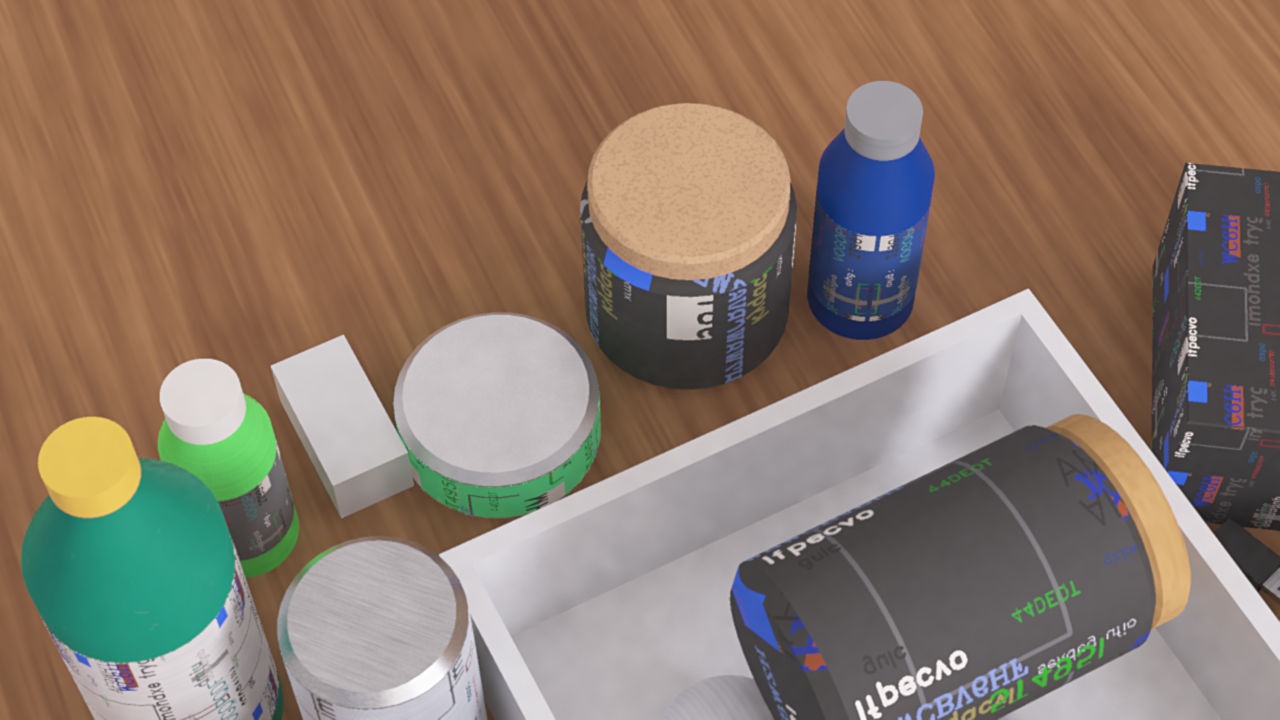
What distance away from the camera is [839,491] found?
91.7cm

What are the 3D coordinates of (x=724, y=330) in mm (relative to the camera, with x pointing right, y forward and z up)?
(35, 909, 12)

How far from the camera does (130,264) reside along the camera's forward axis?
988mm

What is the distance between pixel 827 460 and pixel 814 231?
3.97 inches

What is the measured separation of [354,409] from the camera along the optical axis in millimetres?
913

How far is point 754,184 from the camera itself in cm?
89.0

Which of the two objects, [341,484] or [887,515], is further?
[341,484]

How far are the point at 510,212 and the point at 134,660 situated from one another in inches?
12.74

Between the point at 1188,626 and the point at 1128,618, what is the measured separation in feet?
0.33

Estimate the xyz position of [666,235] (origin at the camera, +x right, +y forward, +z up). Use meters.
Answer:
(0.011, 0.876, 0.050)

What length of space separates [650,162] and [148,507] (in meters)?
0.27

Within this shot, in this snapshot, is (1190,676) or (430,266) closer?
(1190,676)

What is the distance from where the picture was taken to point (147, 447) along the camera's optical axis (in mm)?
936

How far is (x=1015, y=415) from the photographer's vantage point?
92.5cm

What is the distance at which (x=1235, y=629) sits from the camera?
81.7cm

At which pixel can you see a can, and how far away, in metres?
(498,414), 0.902 metres

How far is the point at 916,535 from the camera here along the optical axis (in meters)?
0.75

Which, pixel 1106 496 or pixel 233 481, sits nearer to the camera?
pixel 1106 496
